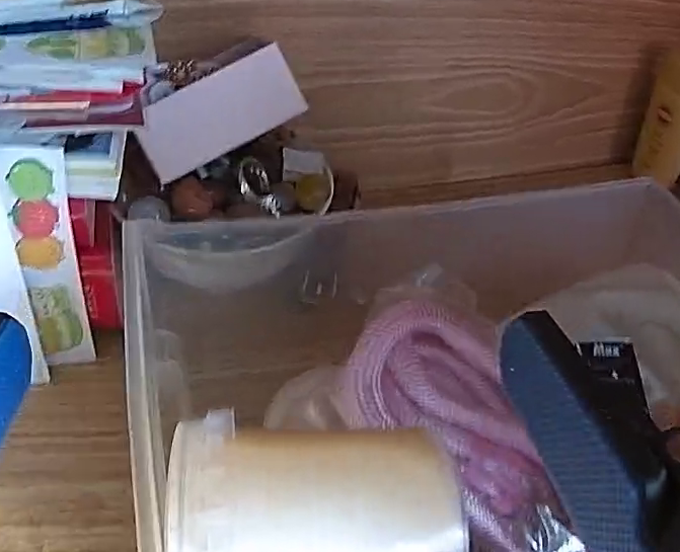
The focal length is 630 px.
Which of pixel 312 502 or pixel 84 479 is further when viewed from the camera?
pixel 84 479

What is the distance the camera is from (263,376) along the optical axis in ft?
0.89

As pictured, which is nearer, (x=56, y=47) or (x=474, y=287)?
(x=56, y=47)

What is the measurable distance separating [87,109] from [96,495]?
0.482 ft

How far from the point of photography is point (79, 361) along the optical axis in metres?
0.26

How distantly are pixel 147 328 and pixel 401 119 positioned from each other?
0.739 feet

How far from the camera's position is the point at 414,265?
0.908 ft

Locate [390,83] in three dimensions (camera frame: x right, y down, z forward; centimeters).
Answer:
(3.1, -11.0, 34.7)

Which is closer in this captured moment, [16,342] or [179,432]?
[16,342]

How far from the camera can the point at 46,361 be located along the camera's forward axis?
249 mm

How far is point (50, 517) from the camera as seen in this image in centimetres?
20.7

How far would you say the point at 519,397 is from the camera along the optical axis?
0.11 m

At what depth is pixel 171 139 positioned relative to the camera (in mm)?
249

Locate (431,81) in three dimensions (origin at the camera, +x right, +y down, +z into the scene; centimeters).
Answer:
(5.6, -11.3, 35.4)

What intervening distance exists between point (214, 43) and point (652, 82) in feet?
1.06

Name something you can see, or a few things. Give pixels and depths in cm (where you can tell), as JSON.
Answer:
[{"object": "cream jar", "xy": [318, 517], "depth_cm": 13.4}, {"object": "pink rope coil", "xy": [430, 385]}, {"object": "clear plastic bin", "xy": [470, 208]}]

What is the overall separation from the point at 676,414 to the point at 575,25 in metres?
0.26

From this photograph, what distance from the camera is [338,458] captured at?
14.6 centimetres
